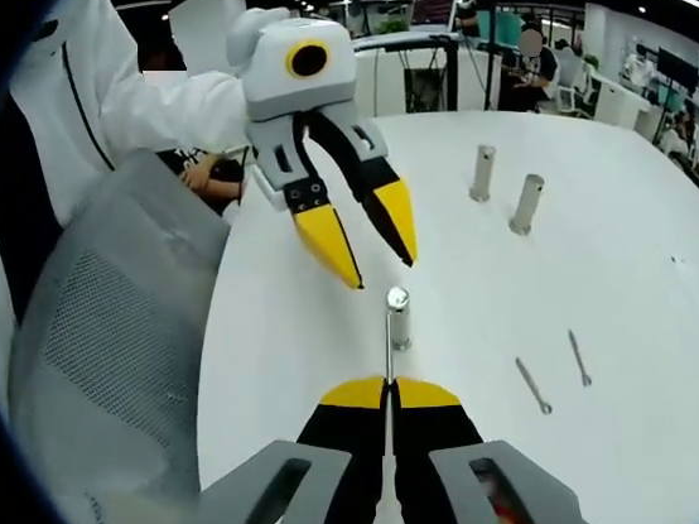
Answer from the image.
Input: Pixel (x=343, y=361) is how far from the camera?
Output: approx. 19.1 centimetres
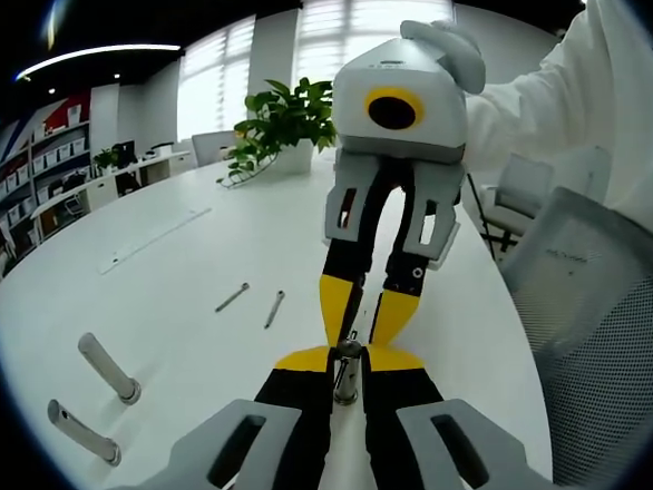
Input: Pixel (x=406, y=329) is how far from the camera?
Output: approx. 20.5 centimetres
